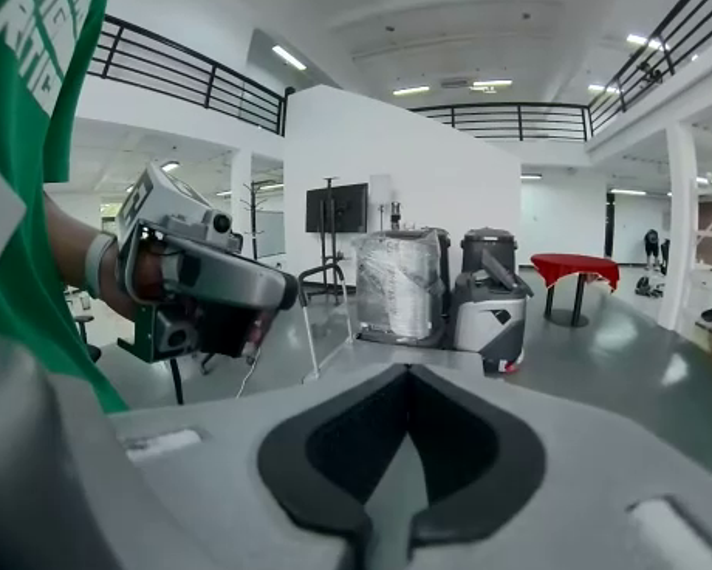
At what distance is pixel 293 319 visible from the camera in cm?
299.8

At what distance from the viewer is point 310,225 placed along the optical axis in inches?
146.86

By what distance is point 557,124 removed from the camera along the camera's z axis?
2.950 m

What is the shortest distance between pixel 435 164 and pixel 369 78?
6.098m

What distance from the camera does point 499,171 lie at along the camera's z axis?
2435 millimetres

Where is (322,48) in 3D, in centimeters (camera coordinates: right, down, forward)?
(-117.3, -580.3, 423.9)

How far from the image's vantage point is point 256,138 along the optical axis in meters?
3.491

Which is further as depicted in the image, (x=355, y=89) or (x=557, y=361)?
(x=355, y=89)

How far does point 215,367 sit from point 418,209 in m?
2.976

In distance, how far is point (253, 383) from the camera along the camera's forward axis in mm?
1752

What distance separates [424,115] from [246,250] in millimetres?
4717

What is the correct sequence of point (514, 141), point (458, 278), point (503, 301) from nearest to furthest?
point (503, 301) → point (458, 278) → point (514, 141)

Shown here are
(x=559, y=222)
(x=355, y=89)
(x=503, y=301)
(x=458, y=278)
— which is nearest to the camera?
(x=503, y=301)

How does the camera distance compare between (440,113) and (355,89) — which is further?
(355,89)

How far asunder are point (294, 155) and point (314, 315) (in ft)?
9.590

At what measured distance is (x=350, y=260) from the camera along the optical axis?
3.664 meters

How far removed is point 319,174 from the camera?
3755 millimetres

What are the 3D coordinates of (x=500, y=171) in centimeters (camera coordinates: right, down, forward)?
(185.8, -147.9, 242.5)

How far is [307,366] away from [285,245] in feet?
9.896

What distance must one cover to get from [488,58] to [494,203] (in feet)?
19.059

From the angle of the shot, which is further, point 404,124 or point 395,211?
point 404,124

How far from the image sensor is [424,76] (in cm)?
563.9

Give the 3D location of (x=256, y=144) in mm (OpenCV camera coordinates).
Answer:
(-1793, -2294, 3520)
